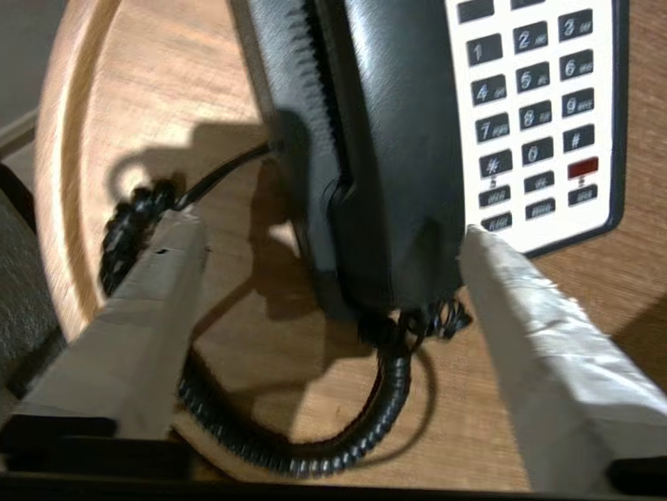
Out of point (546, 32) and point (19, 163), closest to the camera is point (546, 32).
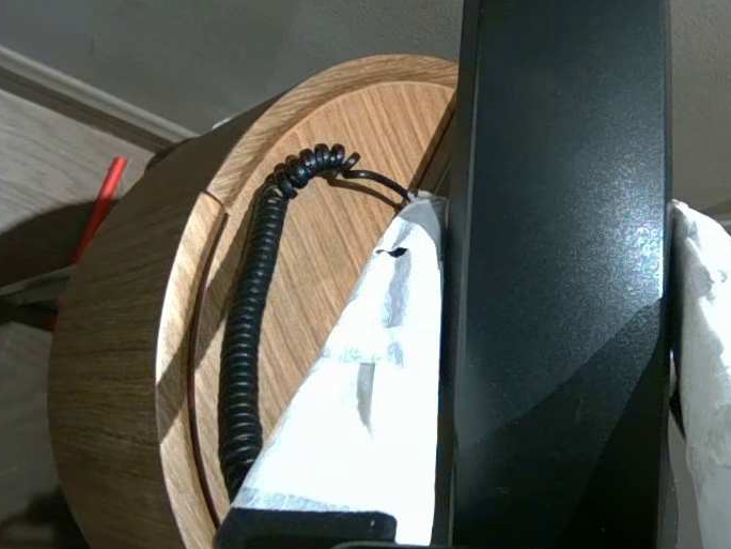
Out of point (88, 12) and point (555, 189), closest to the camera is point (555, 189).
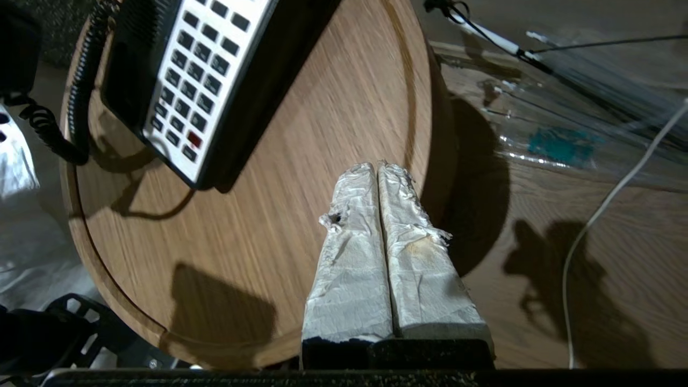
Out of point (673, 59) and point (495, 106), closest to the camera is point (673, 59).
